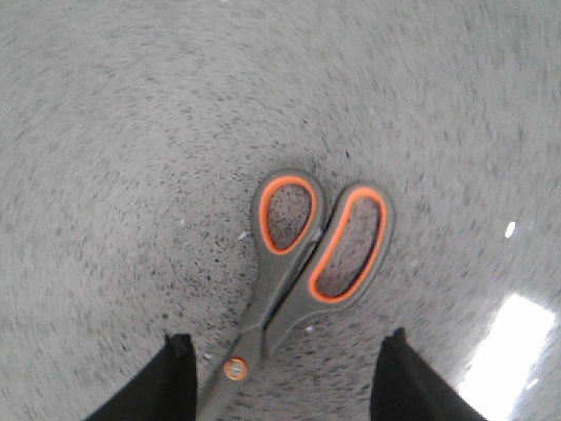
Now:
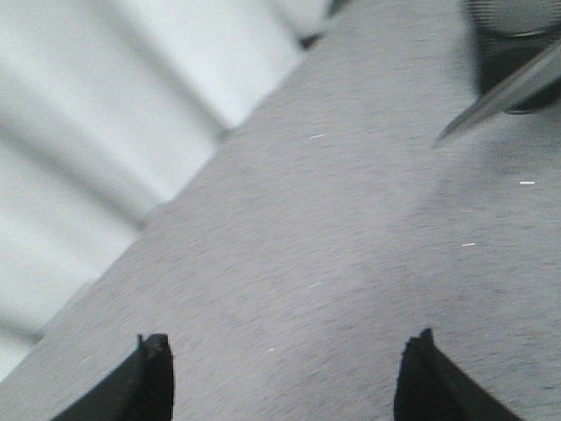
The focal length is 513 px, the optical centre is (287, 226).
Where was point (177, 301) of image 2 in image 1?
[21, 54]
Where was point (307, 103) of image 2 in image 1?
out of view
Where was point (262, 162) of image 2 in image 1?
out of view
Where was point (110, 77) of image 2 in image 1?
out of view
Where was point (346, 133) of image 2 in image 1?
out of view
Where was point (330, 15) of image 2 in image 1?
out of view
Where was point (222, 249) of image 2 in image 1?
out of view
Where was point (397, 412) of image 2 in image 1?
on the gripper
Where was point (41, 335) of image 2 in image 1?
out of view
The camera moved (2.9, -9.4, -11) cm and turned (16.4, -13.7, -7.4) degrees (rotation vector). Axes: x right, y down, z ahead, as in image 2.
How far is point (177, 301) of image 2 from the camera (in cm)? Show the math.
In image 1: (21, 54)
Lens distortion: small
Without the rotation = (21, 54) rotated by (-16.4, 13.7, 7.4) degrees = (184, 194)
Shift in y = 194 - 301 = -107 px
Pixels from centre = 194 - 226 = -32 px
Depth = (focal length * move down - pixels from centre * move ahead) / shift = (513 * (-9.4) - (-32) * (-11)) / (-107) = (-4822.2 - 352) / (-107) = -5174.2 / (-107) = 48.4 cm
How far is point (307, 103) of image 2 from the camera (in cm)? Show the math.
In image 1: out of view, so can't triangulate
Estimated depth ≈ 56.3 cm
